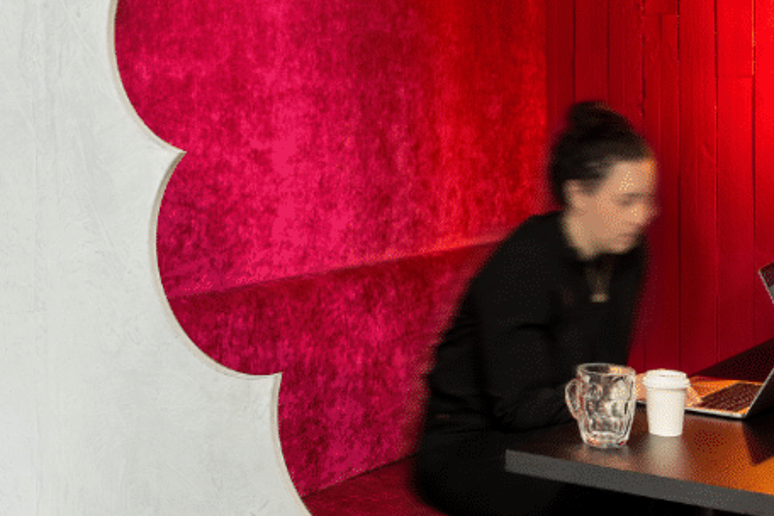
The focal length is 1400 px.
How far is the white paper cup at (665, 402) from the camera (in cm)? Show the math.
Edges: (666, 369), (666, 436)
Physical span ≈ 12.7 cm
Span in the image = 436 − 369 = 67 px
Distance from the camera = focal length × physical span / span in the image = 1400 × 12.7 / 67 = 265.4 cm
